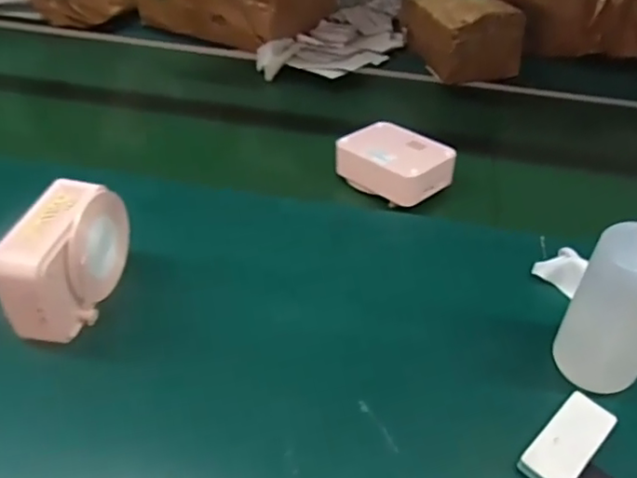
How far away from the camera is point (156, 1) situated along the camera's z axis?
1.054m

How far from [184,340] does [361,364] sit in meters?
0.180

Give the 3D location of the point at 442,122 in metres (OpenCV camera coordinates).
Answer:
(0.229, -0.213, 1.072)

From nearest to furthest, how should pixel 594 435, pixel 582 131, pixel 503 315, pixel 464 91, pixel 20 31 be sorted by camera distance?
pixel 594 435 < pixel 503 315 < pixel 582 131 < pixel 464 91 < pixel 20 31

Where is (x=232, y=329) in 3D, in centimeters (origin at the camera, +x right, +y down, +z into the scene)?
(-8.4, 8.9, 57.6)

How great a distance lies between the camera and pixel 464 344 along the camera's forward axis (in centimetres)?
54.0

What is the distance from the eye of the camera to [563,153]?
38.21 inches

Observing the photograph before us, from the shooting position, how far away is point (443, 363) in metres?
0.524

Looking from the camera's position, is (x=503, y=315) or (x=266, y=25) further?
(x=266, y=25)

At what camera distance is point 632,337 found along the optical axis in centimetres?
45.2

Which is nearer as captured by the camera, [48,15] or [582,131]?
[582,131]

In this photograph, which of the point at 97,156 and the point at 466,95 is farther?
the point at 97,156

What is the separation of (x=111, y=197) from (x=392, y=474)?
0.355 meters

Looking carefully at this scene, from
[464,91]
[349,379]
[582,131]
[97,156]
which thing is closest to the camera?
[349,379]

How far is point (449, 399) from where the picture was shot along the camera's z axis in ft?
1.609

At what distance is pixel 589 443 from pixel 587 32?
831 millimetres

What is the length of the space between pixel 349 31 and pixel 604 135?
48.4cm

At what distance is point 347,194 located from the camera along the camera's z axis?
745 mm

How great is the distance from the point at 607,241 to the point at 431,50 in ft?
2.006

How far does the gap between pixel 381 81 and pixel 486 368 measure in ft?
2.101

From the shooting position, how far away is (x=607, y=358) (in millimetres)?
466

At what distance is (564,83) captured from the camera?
3.469 feet

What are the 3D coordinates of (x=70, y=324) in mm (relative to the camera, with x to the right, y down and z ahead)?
(-220, 77, 532)
